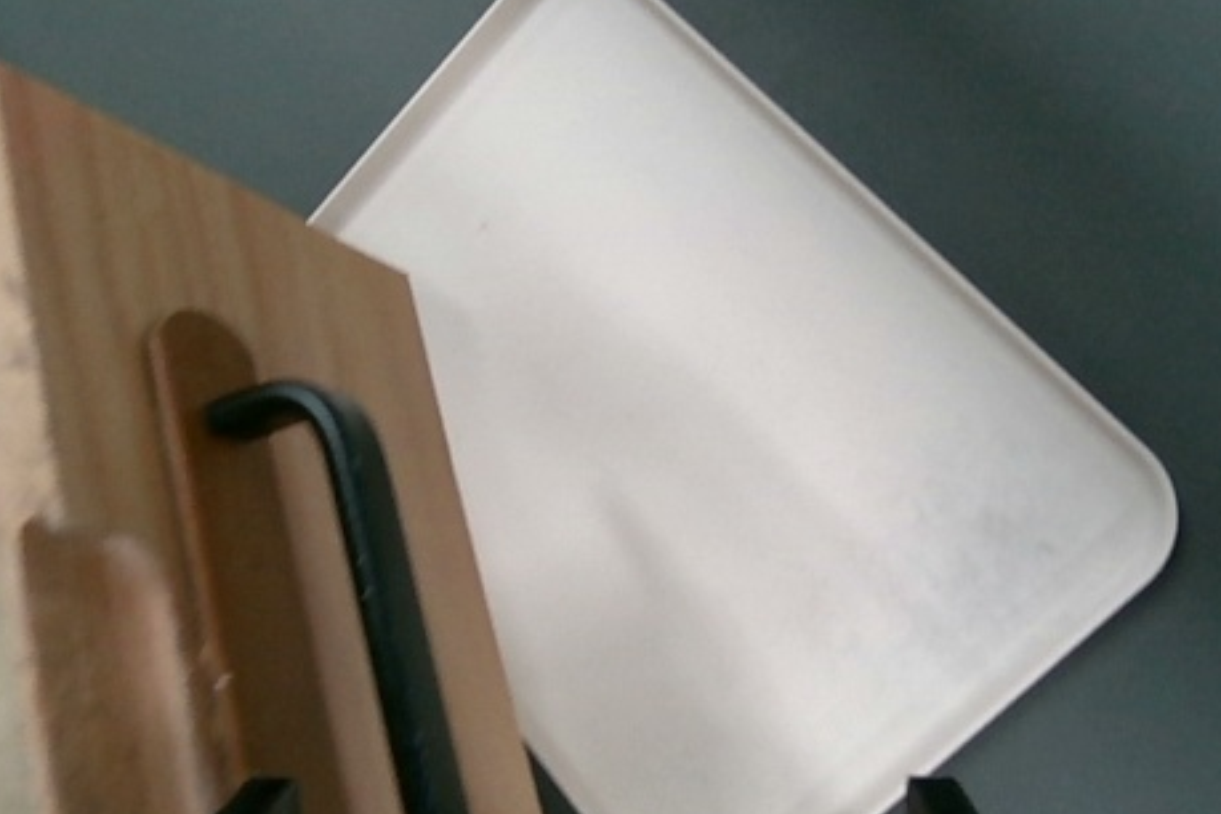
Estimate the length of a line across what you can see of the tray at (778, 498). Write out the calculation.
Real size ≈ 38.8 cm
Edges: (354, 166), (967, 741)
Size in the image = √((967 − 354)² + (741 − 166)²) = 840 px
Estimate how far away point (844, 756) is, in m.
0.415
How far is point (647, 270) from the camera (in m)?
0.459
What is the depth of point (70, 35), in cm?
58.7
